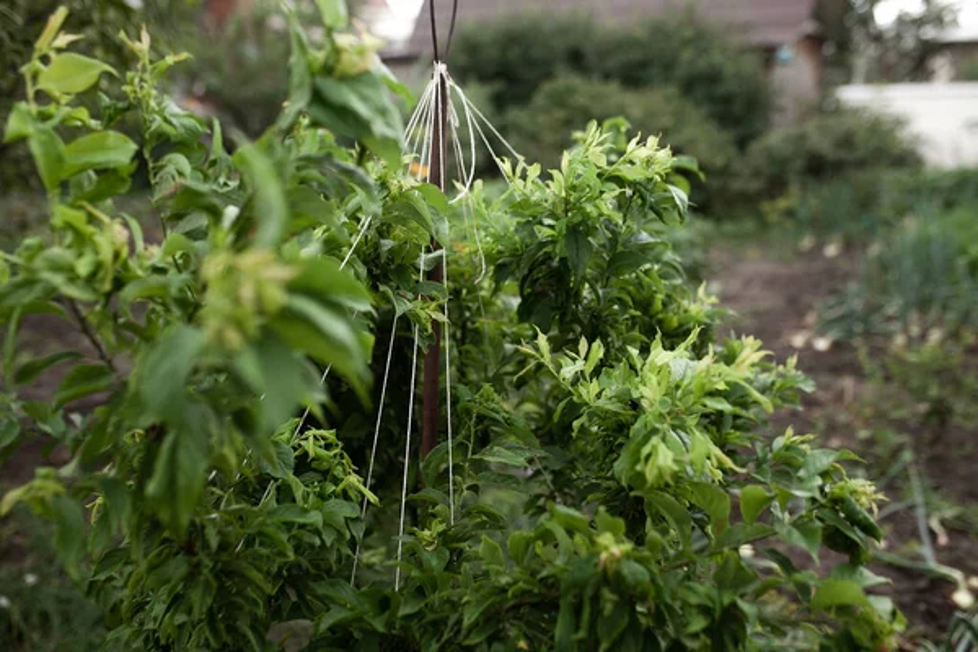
Before the grasp: does the green leaf at (178, 478) fit within a 9.6cm grip aperture? Write 1 for yes and 0 for no. 1
Tell which is farther away: the thin branch at (92, 334) or the white string at (408, 444). the white string
Looking at this picture, how long is the green leaf at (178, 478)? 7.7cm
In this image, which is closer: the hanging cord at (377, 437) or the green leaf at (178, 478)? the green leaf
